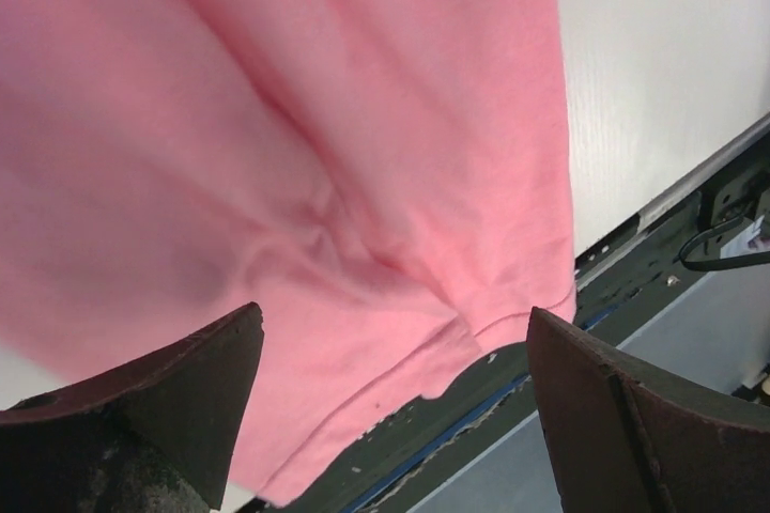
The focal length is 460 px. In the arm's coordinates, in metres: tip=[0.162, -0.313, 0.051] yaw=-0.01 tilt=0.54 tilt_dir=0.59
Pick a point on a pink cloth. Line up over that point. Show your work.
Pink cloth: pixel (210, 155)
Going straight down, the gripper lands at: (348, 256)
Offset right in the picture ~ -0.041 m
Offset up in the picture ~ 0.049 m
Picture right, in the arm's axes = (cos(yaw), sin(yaw)) = (cos(-0.01), sin(-0.01)) = (1.000, -0.010)
Picture up, in the arm's axes = (-sin(yaw), cos(yaw)) = (0.010, 1.000)
Move = offset right * picture right + offset up * picture up = -0.041 * (1.000, -0.010) + 0.049 * (0.010, 1.000) = (-0.041, 0.049) m
Goal = tip + move = (0.162, -0.313) + (-0.041, 0.049) = (0.121, -0.264) m
Length of the move = sqrt((-0.041)**2 + 0.049**2) = 0.064 m
Lined up already (within 0.02 m)? 0.064 >= 0.02, so no
